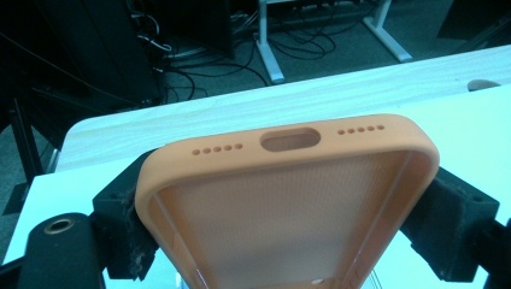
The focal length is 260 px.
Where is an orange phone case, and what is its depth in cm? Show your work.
Position in the image: (289, 139)
Endpoints: (144, 224), (420, 195)
Size in the image = sqrt((420 - 144)^2 + (224 - 195)^2) = 278 px
Real size: about 7.5 cm
Distance = focal length * real size / size in the image = 260 * 7.5 / 278 = 7.0 cm
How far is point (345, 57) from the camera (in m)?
1.548
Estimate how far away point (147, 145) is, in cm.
31.1
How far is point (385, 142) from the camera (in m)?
0.060
